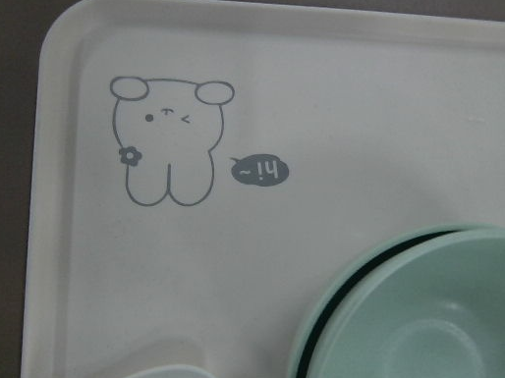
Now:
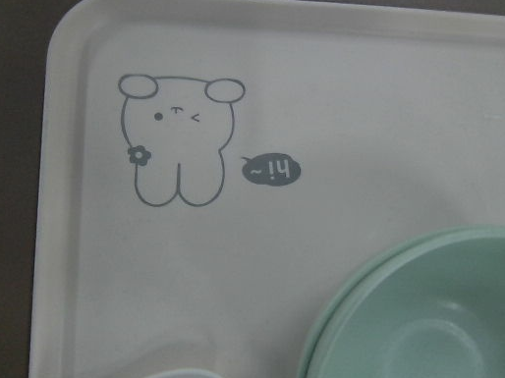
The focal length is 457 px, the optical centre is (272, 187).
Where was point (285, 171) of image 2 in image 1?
[273, 172]
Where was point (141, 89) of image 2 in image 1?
[133, 91]
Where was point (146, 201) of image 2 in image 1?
[137, 201]
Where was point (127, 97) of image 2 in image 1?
[118, 99]
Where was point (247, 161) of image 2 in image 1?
[236, 162]
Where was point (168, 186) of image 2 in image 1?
[158, 186]
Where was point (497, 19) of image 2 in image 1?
[482, 23]
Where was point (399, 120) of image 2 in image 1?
[385, 122]
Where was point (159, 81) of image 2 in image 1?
[150, 84]
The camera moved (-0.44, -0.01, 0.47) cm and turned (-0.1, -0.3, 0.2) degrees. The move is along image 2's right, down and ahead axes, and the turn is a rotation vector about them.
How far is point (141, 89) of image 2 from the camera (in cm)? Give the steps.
Same point in image 1: (133, 91)
Lens distortion: small
Corrected for the turn = (133, 91) rotated by (0.1, 0.3, -0.2) degrees = (135, 91)
Disparity in x = 135 - 141 = -6 px, too small to triangulate
Estimated depth: about 21.9 cm
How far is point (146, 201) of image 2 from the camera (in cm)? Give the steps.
Same point in image 1: (137, 201)
Lens distortion: small
Corrected for the turn = (137, 201) rotated by (0.1, 0.3, -0.2) degrees = (140, 201)
Disparity in x = 140 - 146 = -6 px, too small to triangulate
Estimated depth: about 21.6 cm
